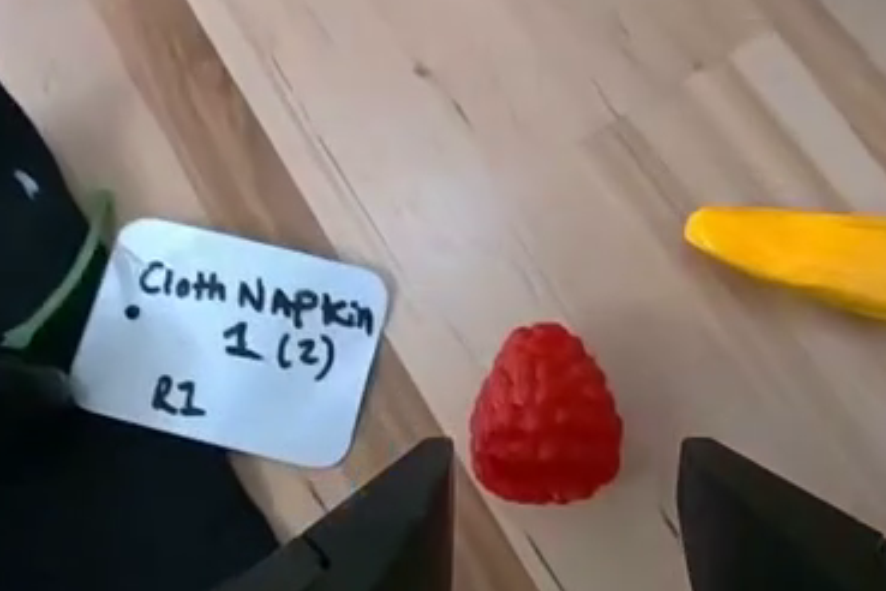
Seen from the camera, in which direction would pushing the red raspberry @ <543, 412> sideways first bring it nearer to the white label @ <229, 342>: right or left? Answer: left
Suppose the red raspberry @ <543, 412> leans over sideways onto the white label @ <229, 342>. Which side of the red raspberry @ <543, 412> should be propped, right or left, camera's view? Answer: left
